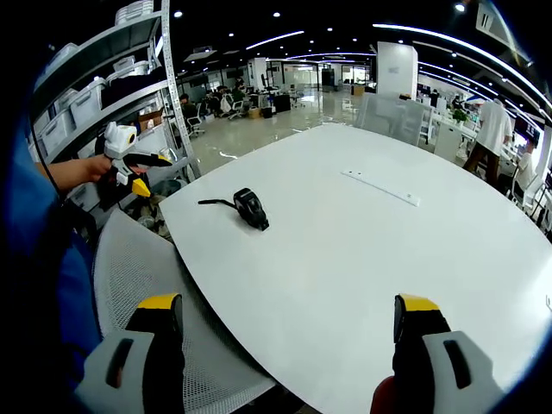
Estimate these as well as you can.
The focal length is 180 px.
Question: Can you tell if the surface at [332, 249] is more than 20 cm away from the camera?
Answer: Yes.

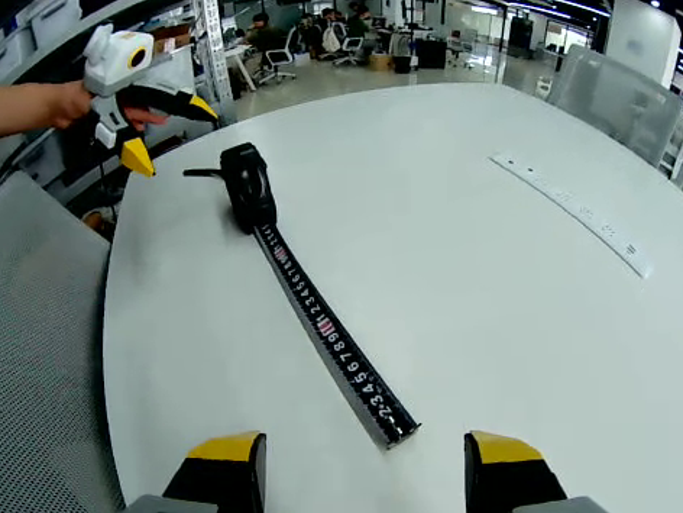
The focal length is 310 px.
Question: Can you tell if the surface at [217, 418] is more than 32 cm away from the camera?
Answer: No.

